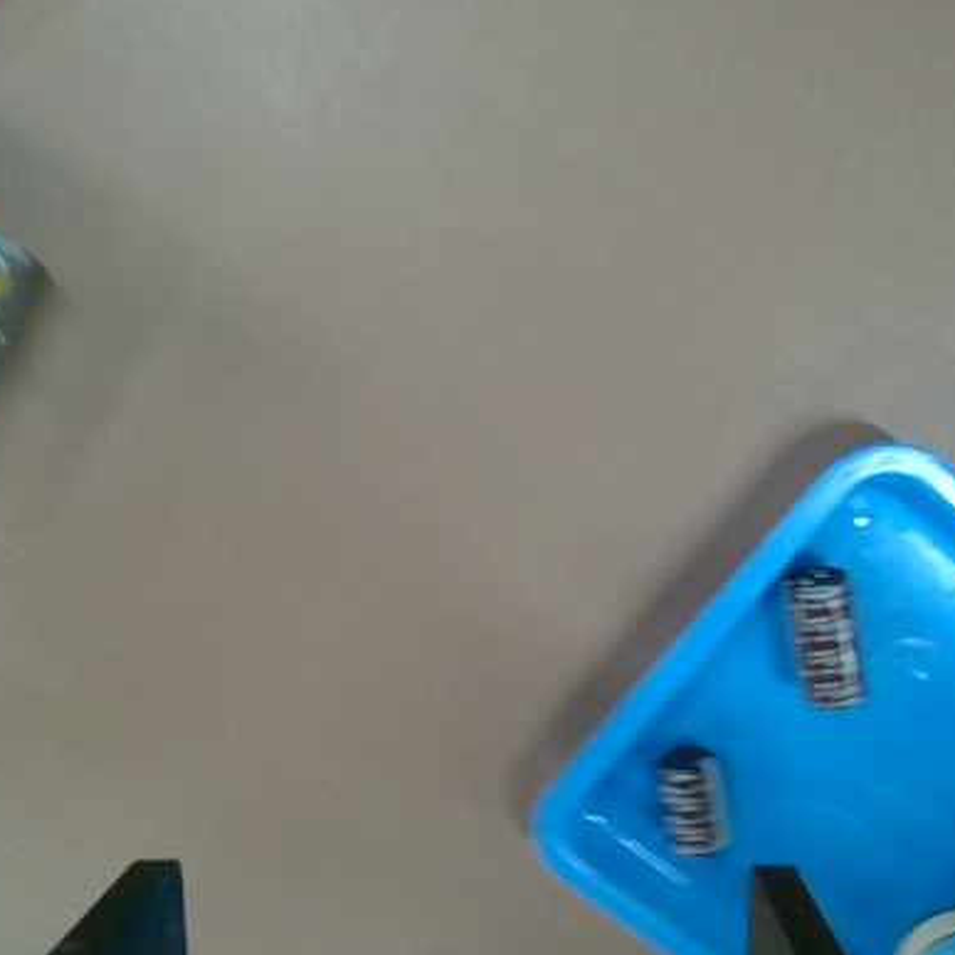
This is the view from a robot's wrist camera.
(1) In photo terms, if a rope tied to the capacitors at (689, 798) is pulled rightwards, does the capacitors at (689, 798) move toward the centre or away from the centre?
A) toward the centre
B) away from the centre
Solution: B
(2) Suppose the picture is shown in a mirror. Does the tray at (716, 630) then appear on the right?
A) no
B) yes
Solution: A
